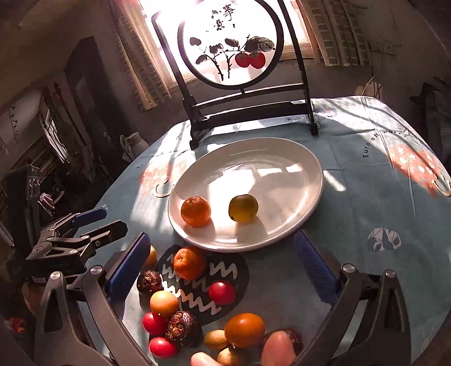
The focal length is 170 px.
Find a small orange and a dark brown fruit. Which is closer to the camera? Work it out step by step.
Small orange: at (196, 210), depth ≈ 24.5 cm
Dark brown fruit: at (149, 281), depth ≈ 19.6 cm
Depths: 19.6 < 24.5
Answer: dark brown fruit
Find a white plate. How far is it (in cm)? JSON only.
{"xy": [278, 171], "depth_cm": 30.1}
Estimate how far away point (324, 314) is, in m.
0.115
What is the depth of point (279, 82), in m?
0.874
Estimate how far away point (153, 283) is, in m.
0.194
